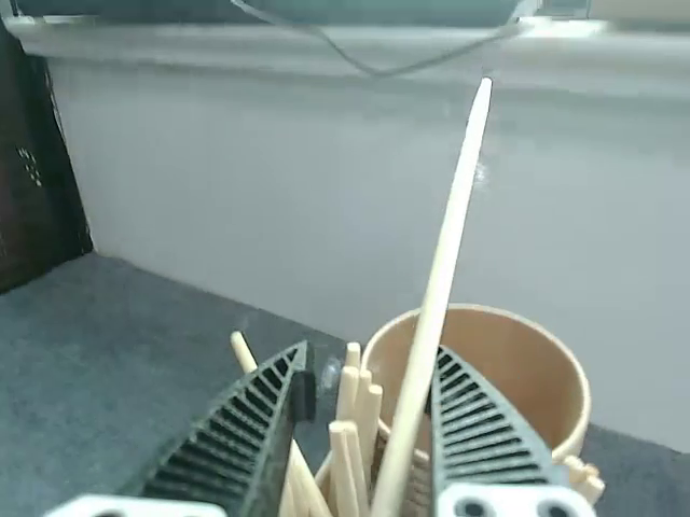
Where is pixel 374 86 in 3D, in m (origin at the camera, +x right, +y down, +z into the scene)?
(0.012, -0.127, 0.358)

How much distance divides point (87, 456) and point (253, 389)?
32.2 centimetres

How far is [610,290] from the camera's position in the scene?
337 mm

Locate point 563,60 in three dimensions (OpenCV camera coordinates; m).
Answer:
(0.114, -0.111, 0.272)

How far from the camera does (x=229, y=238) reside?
51.7 centimetres

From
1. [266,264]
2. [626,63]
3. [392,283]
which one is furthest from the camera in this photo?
[266,264]

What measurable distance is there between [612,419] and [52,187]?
0.63 metres

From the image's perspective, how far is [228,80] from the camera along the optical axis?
0.43 m

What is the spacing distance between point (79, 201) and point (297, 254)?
1.088 ft

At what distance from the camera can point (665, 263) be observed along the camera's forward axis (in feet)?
1.02

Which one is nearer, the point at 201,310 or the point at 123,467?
the point at 123,467

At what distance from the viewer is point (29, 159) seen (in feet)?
1.81

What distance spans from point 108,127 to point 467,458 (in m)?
0.57

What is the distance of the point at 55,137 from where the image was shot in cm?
57.0

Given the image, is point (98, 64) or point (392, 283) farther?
point (98, 64)

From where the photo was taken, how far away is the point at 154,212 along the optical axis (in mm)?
564

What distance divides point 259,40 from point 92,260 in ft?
1.32

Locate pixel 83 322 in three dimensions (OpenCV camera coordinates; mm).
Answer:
(-280, 65, 498)

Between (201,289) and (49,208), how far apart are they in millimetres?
214

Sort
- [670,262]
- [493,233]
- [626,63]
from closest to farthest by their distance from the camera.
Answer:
[626,63]
[670,262]
[493,233]

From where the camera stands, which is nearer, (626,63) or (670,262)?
(626,63)

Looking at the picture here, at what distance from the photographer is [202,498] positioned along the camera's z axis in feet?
0.26

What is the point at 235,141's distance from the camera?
1.492ft
